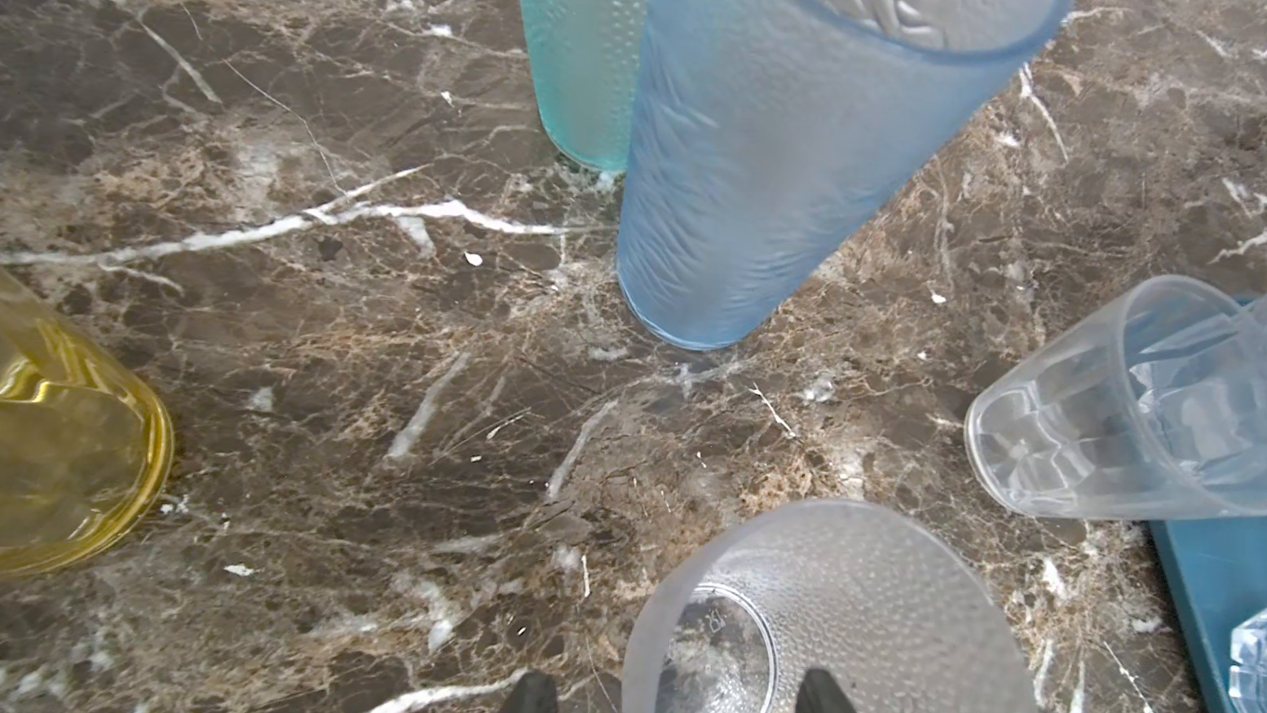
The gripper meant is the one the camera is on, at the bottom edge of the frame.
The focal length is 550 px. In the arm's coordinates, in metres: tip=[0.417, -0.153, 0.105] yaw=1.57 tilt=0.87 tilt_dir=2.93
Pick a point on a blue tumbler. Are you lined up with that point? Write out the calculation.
Blue tumbler: at (839, 24)
Where the gripper would land if lowered straight down: (606, 663)
Error right in the picture: about 0.016 m
Error up in the picture: about 0.096 m
Picture right, in the arm's axes = (cos(yaw), sin(yaw)) = (cos(1.57), sin(1.57)) = (0.001, 1.000)
Picture up, in the arm's axes = (-sin(yaw), cos(yaw)) = (-1.000, 0.001)
Move = error right * picture right + error up * picture up = 0.016 * (0.001, 1.000) + 0.096 * (-1.000, 0.001) = (-0.096, 0.016) m
New position = tip + move = (0.417, -0.153) + (-0.096, 0.016) = (0.321, -0.137) m
Distance to move = sqrt((-0.096)^2 + 0.016^2) = 0.097 m
Lined up (within 0.02 m)? 0.097 >= 0.02, so no
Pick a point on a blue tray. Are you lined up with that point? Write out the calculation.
Blue tray: at (1236, 565)
Where the gripper would land if lowered straight down: (606, 663)
Error right in the picture: about 0.279 m
Error up in the picture: about 0.031 m
Picture right, in the arm's axes = (cos(yaw), sin(yaw)) = (cos(1.57), sin(1.57)) = (0.001, 1.000)
Picture up, in the arm's axes = (-sin(yaw), cos(yaw)) = (-1.000, 0.001)
Move = error right * picture right + error up * picture up = 0.279 * (0.001, 1.000) + 0.031 * (-1.000, 0.001) = (-0.031, 0.279) m
New position = tip + move = (0.417, -0.153) + (-0.031, 0.279) = (0.386, 0.126) m
Distance to move = sqrt((-0.031)^2 + 0.279^2) = 0.281 m
Lined up (within 0.02 m)? 0.281 >= 0.02, so no
